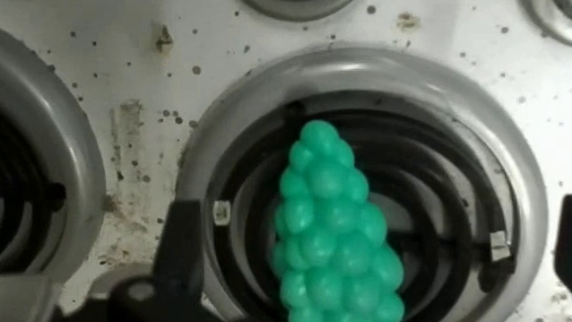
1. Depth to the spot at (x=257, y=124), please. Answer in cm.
22.5 centimeters
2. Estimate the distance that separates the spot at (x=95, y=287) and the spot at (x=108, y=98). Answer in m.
0.083 meters
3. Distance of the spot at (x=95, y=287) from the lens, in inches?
10.8 inches
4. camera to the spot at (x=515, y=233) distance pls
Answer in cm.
23.3 centimeters
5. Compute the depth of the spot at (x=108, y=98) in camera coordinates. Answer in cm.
24.5 centimeters
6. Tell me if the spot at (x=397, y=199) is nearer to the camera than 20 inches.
Yes
